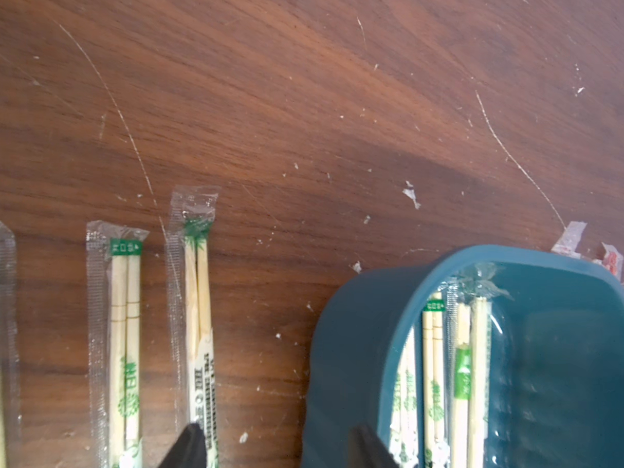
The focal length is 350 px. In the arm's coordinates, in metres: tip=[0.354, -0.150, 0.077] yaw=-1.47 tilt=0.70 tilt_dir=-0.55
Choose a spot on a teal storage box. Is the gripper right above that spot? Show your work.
Teal storage box: at (567, 354)
Going straight down, the gripper lands at: (212, 368)
Gap right in the picture ≈ 0.198 m
Gap up in the picture ≈ -0.009 m (measured in the arm's xy plane; from this camera angle, the point appears above the landing spot)
Picture right, in the arm's axes = (cos(yaw), sin(yaw)) = (cos(-1.47), sin(-1.47)) = (0.101, -0.995)
Picture up, in the arm's axes = (-sin(yaw), cos(yaw)) = (0.995, 0.101)
Move = gap right × picture right + gap up × picture up = 0.198 × (0.101, -0.995) + (-0.009) × (0.995, 0.101) = (0.011, -0.198) m
Target = tip + move = (0.354, -0.150) + (0.011, -0.198) = (0.365, -0.348) m
Distance to move = √(0.011² + (-0.198)²) = 0.198 m
Lined up (within 0.02 m)? 0.198 ≥ 0.02, so no
